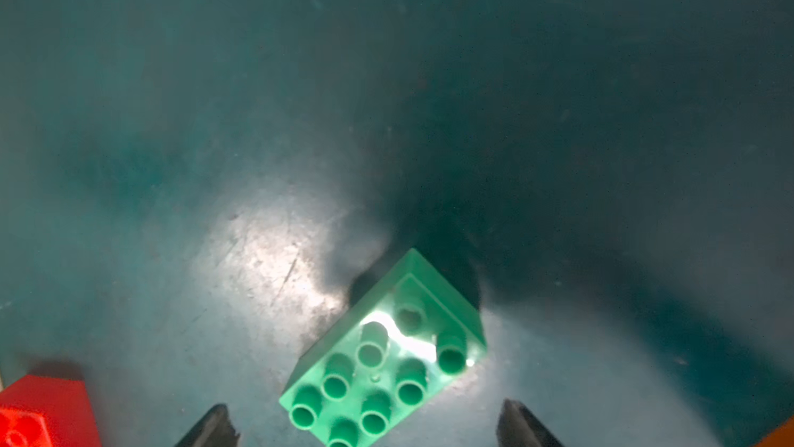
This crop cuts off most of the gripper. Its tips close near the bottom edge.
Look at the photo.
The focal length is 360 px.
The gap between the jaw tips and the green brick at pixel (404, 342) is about 24mm.
